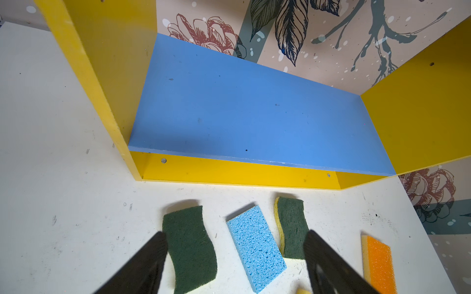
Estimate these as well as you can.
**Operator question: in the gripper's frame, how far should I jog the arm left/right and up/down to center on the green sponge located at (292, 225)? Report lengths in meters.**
0.121 m to the right and 0.212 m down

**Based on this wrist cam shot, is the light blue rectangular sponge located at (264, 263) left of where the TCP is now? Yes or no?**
no

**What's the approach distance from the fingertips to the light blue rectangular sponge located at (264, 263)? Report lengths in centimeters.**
about 11.8 cm

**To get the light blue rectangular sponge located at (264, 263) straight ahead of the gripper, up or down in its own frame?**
down

